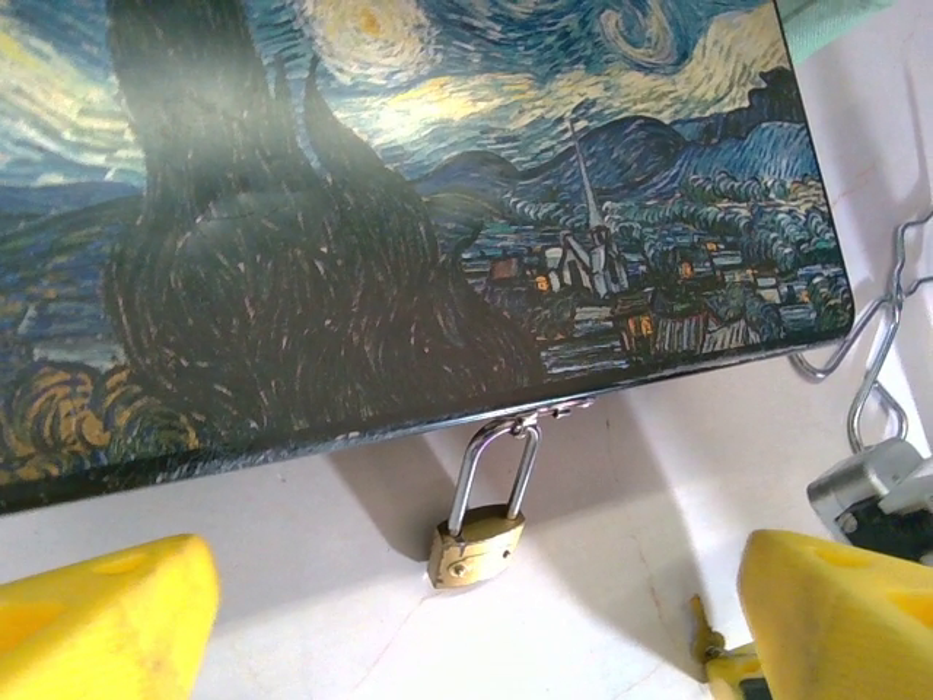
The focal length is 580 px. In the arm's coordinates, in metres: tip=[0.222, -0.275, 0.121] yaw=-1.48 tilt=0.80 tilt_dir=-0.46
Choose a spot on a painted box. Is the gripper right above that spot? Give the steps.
Painted box: pixel (438, 190)
Spot straight below the gripper: (320, 519)
Offset right in the image ≈ 0.002 m
Offset up in the image ≈ 0.075 m
Image right, in the arm's axes = (cos(yaw), sin(yaw)) = (cos(-1.48), sin(-1.48)) = (0.091, -0.996)
Image up, in the arm's axes = (-sin(yaw), cos(yaw)) = (0.996, 0.091)
Move = offset right × image right + offset up × image up = 0.002 × (0.091, -0.996) + 0.075 × (0.996, 0.091) = (0.075, 0.005) m
New position = tip + move = (0.222, -0.275) + (0.075, 0.005) = (0.297, -0.270) m
Length of the move = √(0.075² + 0.005²) = 0.075 m
Lined up (within 0.02 m)? 0.075 ≥ 0.02, so no
